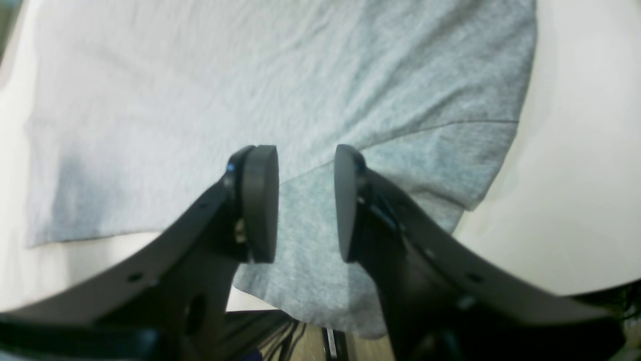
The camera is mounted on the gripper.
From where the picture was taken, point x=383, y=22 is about 0.24 metres away.
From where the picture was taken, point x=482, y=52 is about 0.21 metres away.
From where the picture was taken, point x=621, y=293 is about 0.16 metres away.
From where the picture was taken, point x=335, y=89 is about 0.24 metres away.
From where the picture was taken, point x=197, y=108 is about 0.30 metres away.
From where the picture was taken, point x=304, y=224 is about 0.24 metres away.
